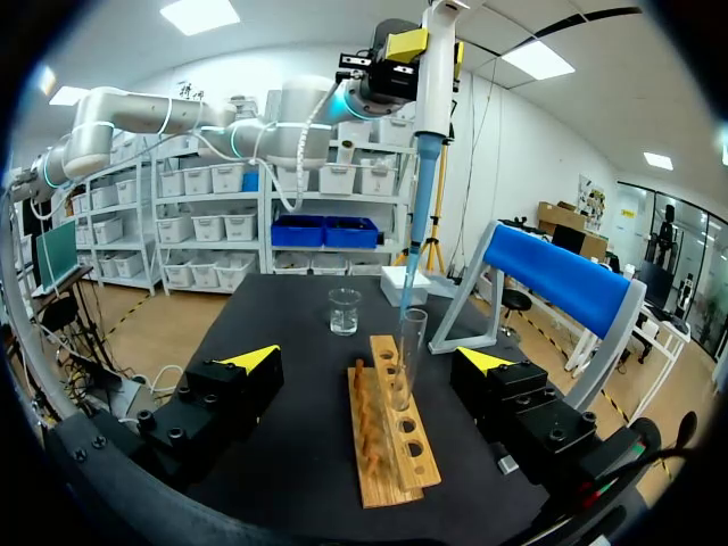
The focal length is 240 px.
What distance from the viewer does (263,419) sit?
269 mm

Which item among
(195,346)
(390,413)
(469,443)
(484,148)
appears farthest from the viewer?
(484,148)

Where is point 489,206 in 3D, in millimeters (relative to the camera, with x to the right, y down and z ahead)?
(1465, -730, 2593)

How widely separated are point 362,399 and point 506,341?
379 millimetres

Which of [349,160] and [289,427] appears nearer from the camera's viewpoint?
[289,427]

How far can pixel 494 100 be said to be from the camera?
2.120 m

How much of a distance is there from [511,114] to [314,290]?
319.8 cm

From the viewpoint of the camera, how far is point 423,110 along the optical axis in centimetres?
13.5

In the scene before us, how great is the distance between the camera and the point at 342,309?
46.3 centimetres

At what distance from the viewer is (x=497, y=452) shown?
22.4 centimetres

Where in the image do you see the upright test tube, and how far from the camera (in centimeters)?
(412, 341), 20.1 centimeters

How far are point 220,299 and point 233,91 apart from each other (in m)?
2.131

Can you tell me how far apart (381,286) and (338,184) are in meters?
1.222

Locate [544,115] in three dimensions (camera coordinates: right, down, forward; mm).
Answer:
(2515, -2168, 2225)

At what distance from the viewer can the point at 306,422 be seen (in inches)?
11.00

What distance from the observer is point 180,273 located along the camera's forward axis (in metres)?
1.709

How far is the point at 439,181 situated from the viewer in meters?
1.979

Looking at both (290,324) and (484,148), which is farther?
(484,148)
